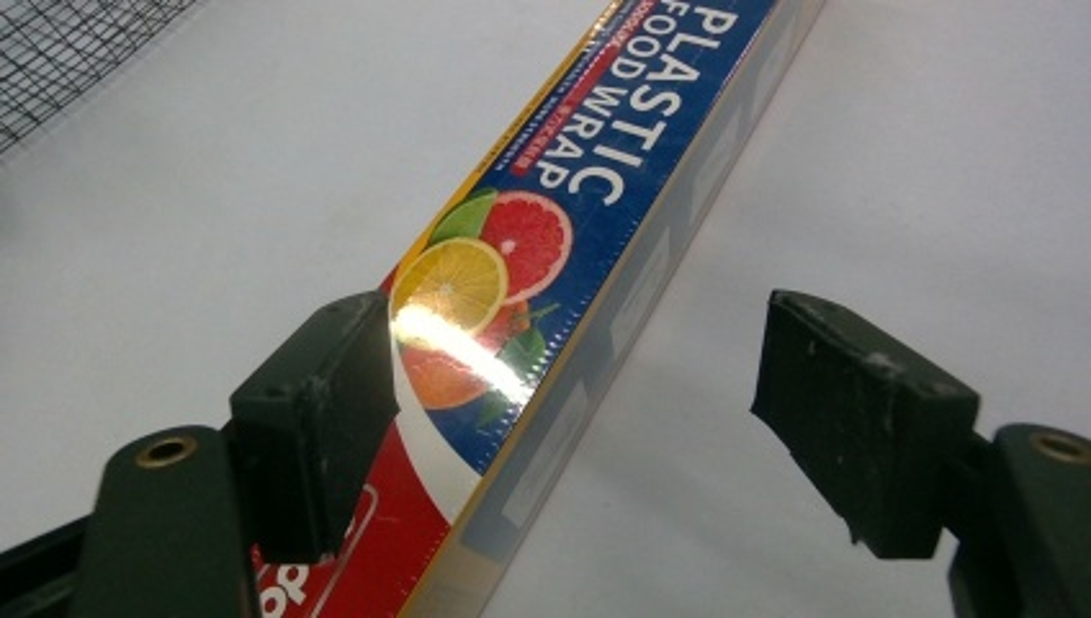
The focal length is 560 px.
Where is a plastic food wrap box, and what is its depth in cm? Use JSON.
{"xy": [523, 284], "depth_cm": 13.1}
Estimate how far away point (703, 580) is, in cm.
13.8
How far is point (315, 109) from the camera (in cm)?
26.7
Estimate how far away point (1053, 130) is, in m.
0.19
